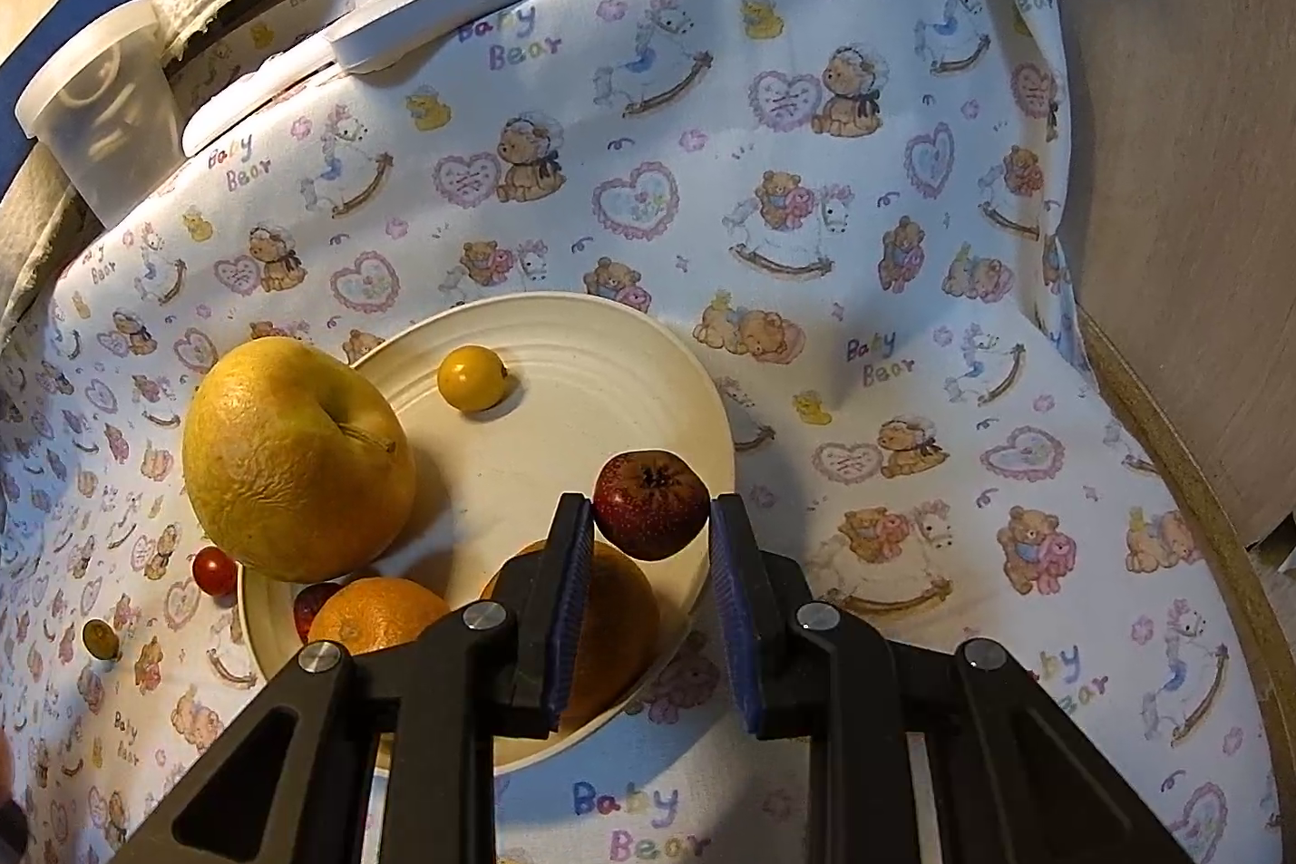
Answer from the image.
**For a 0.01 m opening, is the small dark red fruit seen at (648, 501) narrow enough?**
No.

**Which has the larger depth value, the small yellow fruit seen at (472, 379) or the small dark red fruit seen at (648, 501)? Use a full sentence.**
Of the two, the small yellow fruit seen at (472, 379) and the small dark red fruit seen at (648, 501), the farther is the small yellow fruit.

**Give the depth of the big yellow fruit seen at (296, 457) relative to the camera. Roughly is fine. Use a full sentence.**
Relative to the camera, the big yellow fruit seen at (296, 457) sits at a depth of 0.13 m.

